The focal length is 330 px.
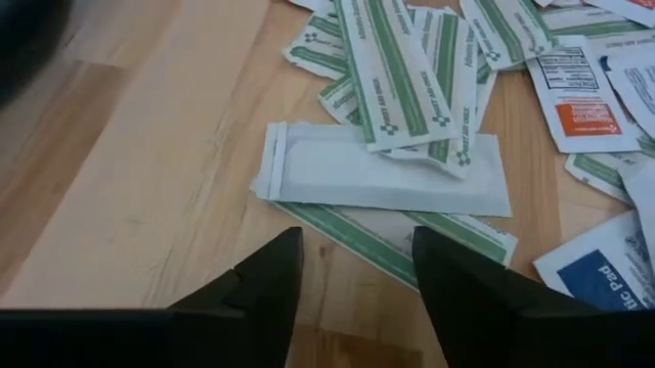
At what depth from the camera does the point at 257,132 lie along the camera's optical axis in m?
0.11

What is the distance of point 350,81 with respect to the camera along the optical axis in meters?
0.12

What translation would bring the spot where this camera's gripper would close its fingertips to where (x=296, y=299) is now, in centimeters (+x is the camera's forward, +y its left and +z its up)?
(-1.9, 1.9, -1.1)

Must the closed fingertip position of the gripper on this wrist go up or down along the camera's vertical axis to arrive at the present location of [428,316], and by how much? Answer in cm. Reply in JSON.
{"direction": "down", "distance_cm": 1.8}

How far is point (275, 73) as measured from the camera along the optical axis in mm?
123

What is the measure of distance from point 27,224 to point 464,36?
0.538 ft

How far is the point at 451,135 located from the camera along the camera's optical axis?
0.362 ft

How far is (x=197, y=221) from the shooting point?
10.3 cm

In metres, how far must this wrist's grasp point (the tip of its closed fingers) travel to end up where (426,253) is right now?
0.02

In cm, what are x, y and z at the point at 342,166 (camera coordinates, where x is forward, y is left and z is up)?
(10.9, -0.4, 0.7)

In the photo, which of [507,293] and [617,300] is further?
[617,300]

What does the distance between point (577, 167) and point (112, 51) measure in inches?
6.86

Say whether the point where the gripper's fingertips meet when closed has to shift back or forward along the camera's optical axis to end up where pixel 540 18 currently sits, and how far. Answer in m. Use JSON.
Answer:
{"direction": "forward", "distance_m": 0.021}

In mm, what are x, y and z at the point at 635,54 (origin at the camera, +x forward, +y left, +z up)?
(126, -117, 51)

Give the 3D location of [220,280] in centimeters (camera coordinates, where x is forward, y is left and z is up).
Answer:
(6.9, 2.3, -1.9)

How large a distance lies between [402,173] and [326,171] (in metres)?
0.03

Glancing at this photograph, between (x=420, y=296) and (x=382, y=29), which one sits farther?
(x=382, y=29)

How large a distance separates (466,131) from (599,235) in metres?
0.05

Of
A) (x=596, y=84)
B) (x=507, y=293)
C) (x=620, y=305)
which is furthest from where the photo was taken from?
(x=596, y=84)

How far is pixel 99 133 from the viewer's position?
0.373ft

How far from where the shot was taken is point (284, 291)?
77 mm

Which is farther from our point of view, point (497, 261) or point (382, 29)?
point (382, 29)

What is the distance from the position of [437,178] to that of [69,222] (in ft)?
0.39

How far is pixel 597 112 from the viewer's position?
0.381ft

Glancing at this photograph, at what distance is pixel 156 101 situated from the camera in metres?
0.12

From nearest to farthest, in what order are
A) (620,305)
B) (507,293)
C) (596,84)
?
(507,293) < (620,305) < (596,84)
